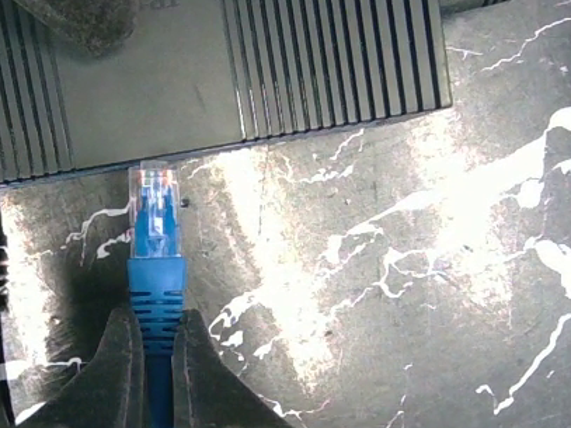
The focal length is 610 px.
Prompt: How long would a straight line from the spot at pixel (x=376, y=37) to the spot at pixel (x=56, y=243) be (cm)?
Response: 9.4

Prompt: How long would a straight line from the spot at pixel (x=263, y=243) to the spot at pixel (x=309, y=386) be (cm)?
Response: 4.3

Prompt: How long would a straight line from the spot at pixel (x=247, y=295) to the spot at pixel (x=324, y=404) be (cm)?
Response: 3.9

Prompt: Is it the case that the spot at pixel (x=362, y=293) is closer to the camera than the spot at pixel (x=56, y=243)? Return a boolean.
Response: false

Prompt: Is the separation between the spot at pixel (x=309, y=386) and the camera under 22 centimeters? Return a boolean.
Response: true

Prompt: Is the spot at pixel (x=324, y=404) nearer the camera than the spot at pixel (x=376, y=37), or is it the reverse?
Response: spot at pixel (x=376, y=37)

